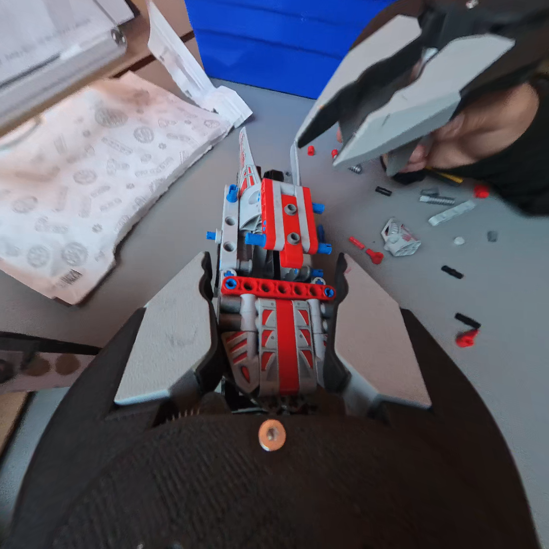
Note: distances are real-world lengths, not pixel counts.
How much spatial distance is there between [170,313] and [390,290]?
0.174 meters

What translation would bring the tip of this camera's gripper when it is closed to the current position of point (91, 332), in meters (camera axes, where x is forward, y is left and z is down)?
(0.020, 0.136, 0.058)

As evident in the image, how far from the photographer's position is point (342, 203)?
0.768 ft

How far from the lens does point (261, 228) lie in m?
0.125

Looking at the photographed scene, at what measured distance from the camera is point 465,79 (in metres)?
0.112

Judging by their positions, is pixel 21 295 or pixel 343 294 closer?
pixel 343 294

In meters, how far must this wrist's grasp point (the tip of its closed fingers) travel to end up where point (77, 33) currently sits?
0.262

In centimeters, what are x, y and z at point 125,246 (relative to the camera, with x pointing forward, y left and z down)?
(20.5, 13.3, -2.5)

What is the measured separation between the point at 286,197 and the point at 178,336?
8.3 cm

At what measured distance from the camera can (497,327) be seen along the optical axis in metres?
0.182

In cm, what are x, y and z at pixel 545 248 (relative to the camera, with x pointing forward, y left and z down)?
(21.6, -25.5, -2.5)

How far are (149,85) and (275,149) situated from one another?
17.7 cm

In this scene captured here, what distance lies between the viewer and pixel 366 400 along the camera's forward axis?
63 mm

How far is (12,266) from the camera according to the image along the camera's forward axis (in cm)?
18.5

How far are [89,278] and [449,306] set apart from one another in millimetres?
294

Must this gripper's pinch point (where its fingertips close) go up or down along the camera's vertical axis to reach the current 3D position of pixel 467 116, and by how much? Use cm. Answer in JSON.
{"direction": "up", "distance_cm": 8.3}

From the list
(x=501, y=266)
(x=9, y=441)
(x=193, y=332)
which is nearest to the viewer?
(x=193, y=332)

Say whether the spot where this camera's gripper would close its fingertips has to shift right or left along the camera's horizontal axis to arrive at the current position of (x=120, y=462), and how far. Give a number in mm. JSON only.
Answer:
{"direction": "left", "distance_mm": 30}

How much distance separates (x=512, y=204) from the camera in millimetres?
239

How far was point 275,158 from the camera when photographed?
260mm

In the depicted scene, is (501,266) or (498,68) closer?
(498,68)

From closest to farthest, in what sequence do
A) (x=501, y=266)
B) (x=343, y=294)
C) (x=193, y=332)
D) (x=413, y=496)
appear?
(x=413, y=496)
(x=193, y=332)
(x=343, y=294)
(x=501, y=266)

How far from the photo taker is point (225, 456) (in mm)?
47

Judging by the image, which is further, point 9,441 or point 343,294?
point 9,441

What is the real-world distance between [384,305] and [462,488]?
55mm

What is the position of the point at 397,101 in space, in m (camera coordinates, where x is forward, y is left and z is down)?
(0.115, -0.061, -0.087)

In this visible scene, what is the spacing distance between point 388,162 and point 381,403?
0.483 ft
